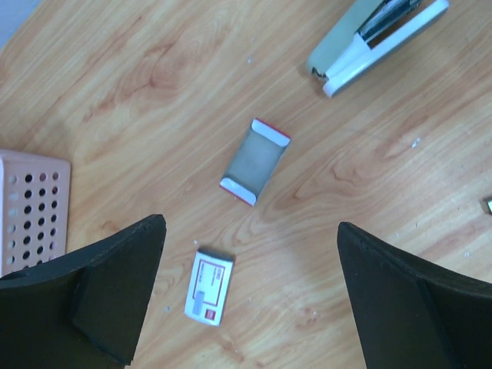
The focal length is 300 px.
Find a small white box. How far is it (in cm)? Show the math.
Location: (212, 265)
Edges: (201, 321), (216, 251)
Size in pixels = sqrt((216 - 201)^2 + (321 - 251)^2) = 72 px
Real size: about 7.1 cm
Distance from the camera = focal length * real size / size in pixels = 300 * 7.1 / 72 = 29.6 cm
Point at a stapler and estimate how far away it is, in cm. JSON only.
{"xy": [356, 44], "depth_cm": 23.2}
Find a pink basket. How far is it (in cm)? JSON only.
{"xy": [34, 181], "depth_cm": 28.4}
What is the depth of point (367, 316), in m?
0.108
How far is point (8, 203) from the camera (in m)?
0.259
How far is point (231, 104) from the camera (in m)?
0.285
